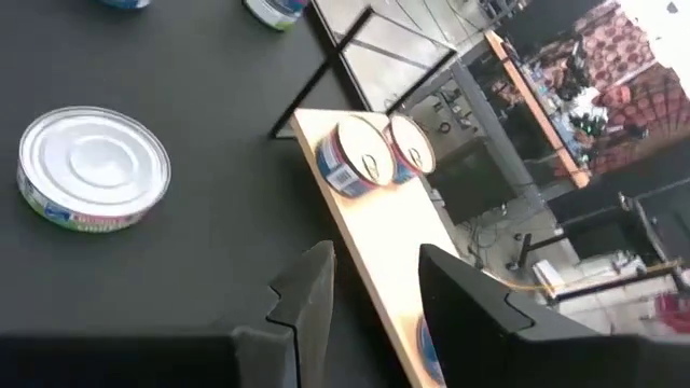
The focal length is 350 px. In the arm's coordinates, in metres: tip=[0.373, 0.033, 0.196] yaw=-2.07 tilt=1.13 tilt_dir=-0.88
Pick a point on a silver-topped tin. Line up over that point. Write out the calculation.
Silver-topped tin: pixel (95, 166)
Going straight down, the gripper lands at: (176, 360)
Offset right in the picture ≈ -0.093 m
Offset up in the picture ≈ 0.101 m
Picture right, in the arm's axes = (cos(yaw), sin(yaw)) = (cos(-2.07), sin(-2.07)) = (-0.479, -0.878)
Picture up, in the arm's axes = (-sin(yaw), cos(yaw)) = (0.878, -0.479)
Move = offset right * picture right + offset up * picture up = -0.093 * (-0.479, -0.878) + 0.101 * (0.878, -0.479) = (0.133, 0.033) m
Goal = tip + move = (0.373, 0.033) + (0.133, 0.033) = (0.506, 0.066) m
Distance to move = sqrt(0.133^2 + 0.033^2) = 0.137 m
Lined up already (within 0.02 m)? 0.137 >= 0.02, so no
